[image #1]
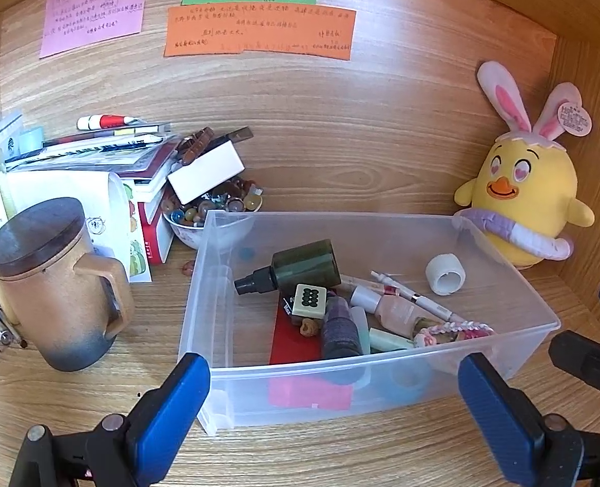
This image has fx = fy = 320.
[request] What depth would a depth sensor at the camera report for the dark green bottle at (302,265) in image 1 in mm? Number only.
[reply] 261
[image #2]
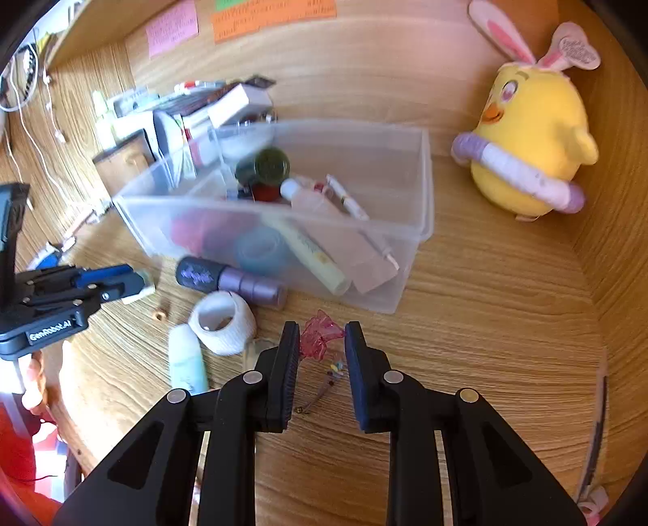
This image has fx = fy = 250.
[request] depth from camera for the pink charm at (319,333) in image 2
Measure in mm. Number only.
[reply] 142
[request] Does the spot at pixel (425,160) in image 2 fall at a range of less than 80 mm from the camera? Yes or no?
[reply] No.
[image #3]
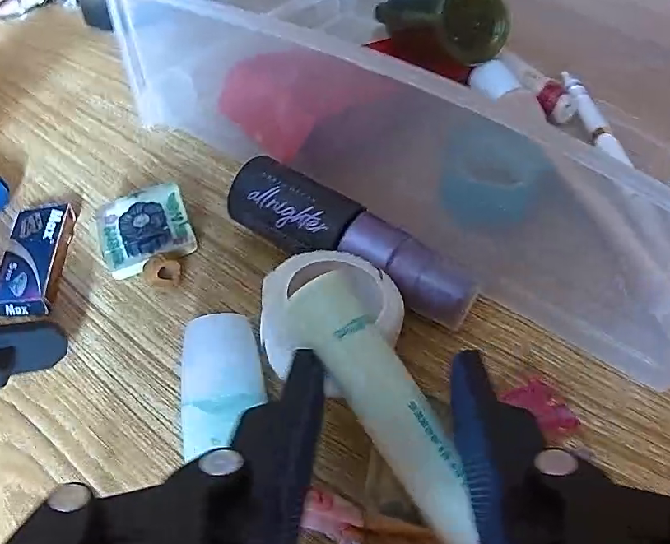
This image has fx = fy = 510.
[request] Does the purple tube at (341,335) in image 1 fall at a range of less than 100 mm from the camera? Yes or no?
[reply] No.
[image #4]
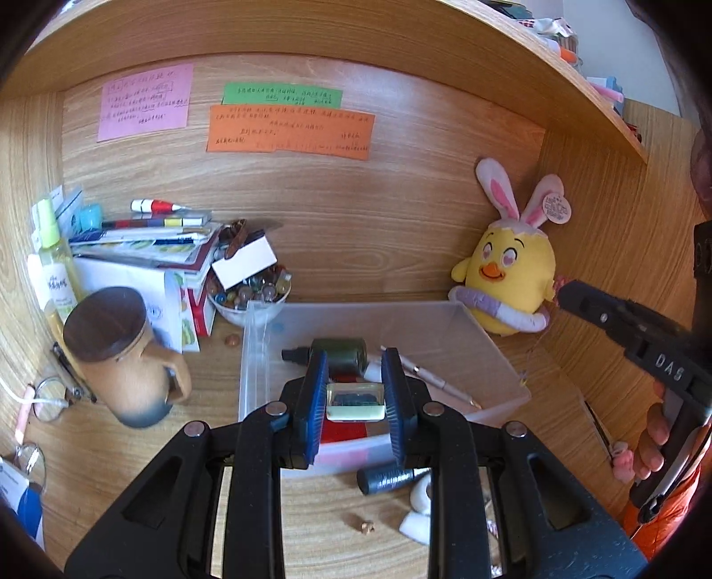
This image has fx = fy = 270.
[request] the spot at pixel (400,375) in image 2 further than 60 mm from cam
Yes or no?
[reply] Yes.
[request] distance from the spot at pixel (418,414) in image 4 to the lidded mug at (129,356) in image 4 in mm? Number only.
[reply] 208
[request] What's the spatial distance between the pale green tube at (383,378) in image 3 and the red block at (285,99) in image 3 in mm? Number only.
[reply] 94
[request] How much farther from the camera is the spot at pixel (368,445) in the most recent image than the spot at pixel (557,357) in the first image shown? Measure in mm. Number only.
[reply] 62
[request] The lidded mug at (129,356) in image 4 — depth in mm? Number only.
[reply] 152
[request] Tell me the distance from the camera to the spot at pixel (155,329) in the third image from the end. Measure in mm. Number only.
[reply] 166
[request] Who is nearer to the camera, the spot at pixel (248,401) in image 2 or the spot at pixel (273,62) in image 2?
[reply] spot at pixel (248,401) in image 2
